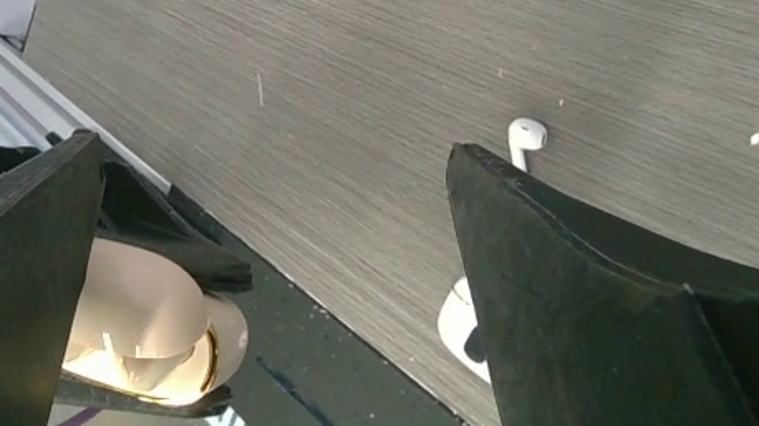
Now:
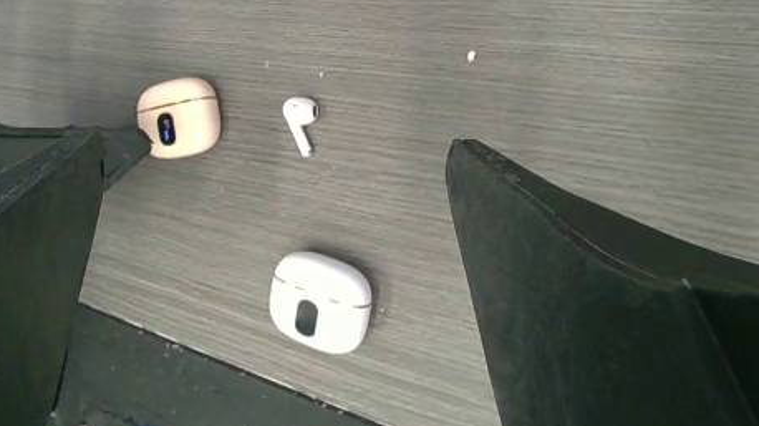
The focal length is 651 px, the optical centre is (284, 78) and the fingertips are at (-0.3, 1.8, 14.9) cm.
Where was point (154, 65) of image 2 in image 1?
[373, 35]
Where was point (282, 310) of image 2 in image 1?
[453, 328]
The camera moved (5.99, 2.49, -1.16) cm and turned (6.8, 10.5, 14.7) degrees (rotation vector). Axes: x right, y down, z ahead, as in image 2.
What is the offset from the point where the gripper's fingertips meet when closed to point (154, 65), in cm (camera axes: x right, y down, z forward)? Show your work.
Same point in image 1: (373, 35)
Lens distortion: small
Corrected for the turn = (373, 35) rotated by (-6.8, -10.5, -14.7) degrees = (250, 106)
Shift in x = 250 − 154 = 96 px
Pixels from centre = 250 − 284 = -34 px
Depth = (focal length × move right − pixels from centre × move ahead) / shift = (651 × 5.99 − (-34) × (-1.16)) / 96 = (3899.49 − 39.44) / 96 = 3860.05 / 96 = 40.2 cm
Right of the camera = (x − centre x) × depth / focal length = (154 − 284) × 40.2 / 651 = -8.0 cm
Down from the camera = (y − centre y) × depth / focal length = (65 − 78) × 40.2 / 651 = -0.8 cm
Offset = (right, down, depth) − fingertips = (-8.0, -0.8, 40.2) − (-0.3, 1.8, 14.9) = (-7.7, -2.6, 25.3) cm
Would closing now pinch that exact spot? no
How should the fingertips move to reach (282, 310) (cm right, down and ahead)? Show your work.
Same point in image 1: (453, 328)
Lens distortion: small
Corrected for the turn = (453, 328) rotated by (-6.8, -10.5, -14.7) degrees = (404, 371)
Shift in x = 404 − 282 = 122 px
Pixels from centre = 404 − 284 = 120 px
Depth = (focal length × move right − pixels from centre × move ahead) / shift = (651 × 5.99 − 120 × (-1.16)) / 122 = (3899.49 − (-139.2)) / 122 = 4038.69 / 122 = 33.1 cm
Right of the camera = (x − centre x) × depth / focal length = (282 − 284) × 33.1 / 651 = -0.1 cm
Down from the camera = (y − centre y) × depth / focal length = (310 − 78) × 33.1 / 651 = 11.8 cm
Offset = (right, down, depth) − fingertips = (-0.1, 11.8, 33.1) − (-0.3, 1.8, 14.9) = (0.2, 10.0, 18.2) cm
Would closing now pinch that exact spot? no
